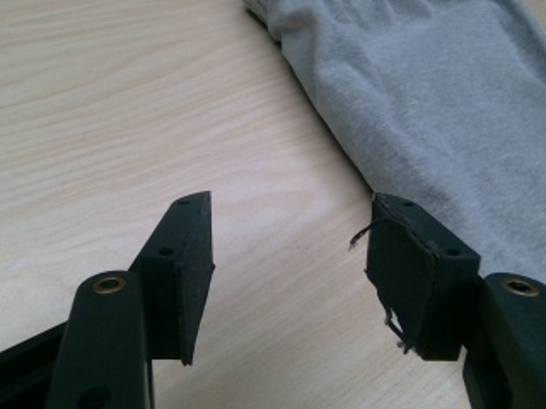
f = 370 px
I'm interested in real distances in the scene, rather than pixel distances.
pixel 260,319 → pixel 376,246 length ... 6.7 centimeters
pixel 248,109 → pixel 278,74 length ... 4.0 centimeters
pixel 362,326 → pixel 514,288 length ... 8.9 centimeters
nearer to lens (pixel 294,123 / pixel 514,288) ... pixel 514,288
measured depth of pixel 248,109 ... 21.3 centimeters
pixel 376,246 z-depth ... 10.0 centimeters
